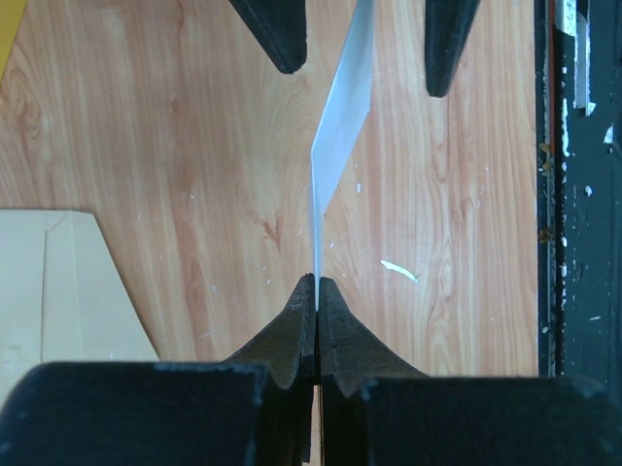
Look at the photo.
<question>What's the distance between the point at <368, 258> and the point at <398, 49>? In m, please. Roughly is fine.</question>
<answer>0.15 m.</answer>
<question>What's the distance between the point at <543, 37> and the point at <204, 188>? In m, please. Roughly is fine.</question>
<answer>0.27 m.</answer>
<question>What's the distance between the point at <157, 57> and the point at <286, 174>? In m, please. Roughly is fine.</question>
<answer>0.12 m.</answer>
<question>Find the distance between the point at <398, 49> and the camera. In m, please. Roughly is fine.</question>
<answer>0.30 m.</answer>
<question>Tell me how far into the scene the point at <286, 174> sits, measured from the camera. In m, please. Roughly is fine.</question>
<answer>0.30 m.</answer>
<question>Report the depth value at the point at <368, 258>. In m, please. Roughly is fine.</question>
<answer>0.32 m.</answer>
